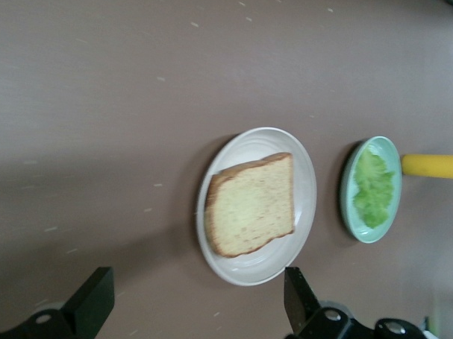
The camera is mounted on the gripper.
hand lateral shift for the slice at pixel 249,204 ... right by 5 centimeters
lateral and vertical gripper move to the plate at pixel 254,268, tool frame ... right by 6 centimeters and down by 10 centimeters
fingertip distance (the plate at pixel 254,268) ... 24 centimeters
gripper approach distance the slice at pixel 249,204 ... 19 centimeters
